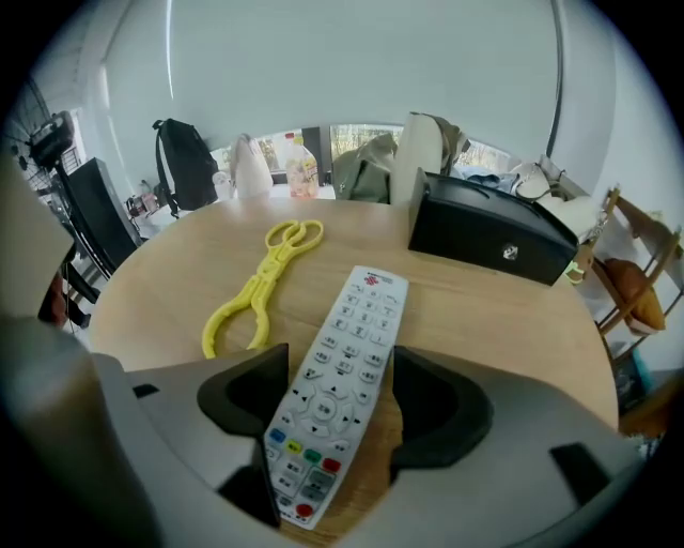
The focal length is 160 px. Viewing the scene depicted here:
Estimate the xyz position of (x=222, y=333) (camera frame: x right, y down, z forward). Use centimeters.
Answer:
(-10.6, 5.9, 12.2)

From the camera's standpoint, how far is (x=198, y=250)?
0.742 ft

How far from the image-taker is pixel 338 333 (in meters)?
0.110

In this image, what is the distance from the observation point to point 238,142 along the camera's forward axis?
0.374 meters

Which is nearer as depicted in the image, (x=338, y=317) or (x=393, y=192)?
(x=338, y=317)

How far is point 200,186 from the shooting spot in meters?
0.546

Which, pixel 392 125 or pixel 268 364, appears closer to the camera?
pixel 268 364

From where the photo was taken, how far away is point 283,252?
7.59 inches

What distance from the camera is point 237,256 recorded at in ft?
0.678

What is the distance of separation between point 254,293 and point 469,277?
237mm

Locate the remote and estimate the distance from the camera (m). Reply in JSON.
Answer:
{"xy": [353, 343], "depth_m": 0.104}

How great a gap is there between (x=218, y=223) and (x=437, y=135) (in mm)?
490

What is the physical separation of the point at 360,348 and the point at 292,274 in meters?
0.111

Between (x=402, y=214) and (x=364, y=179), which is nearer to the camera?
(x=402, y=214)

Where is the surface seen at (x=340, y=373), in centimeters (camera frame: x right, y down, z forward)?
(0.1, 6.5, 9.1)

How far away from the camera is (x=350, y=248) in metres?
0.207

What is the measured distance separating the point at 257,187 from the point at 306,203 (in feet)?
1.038

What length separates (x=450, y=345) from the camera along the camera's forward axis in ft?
0.360
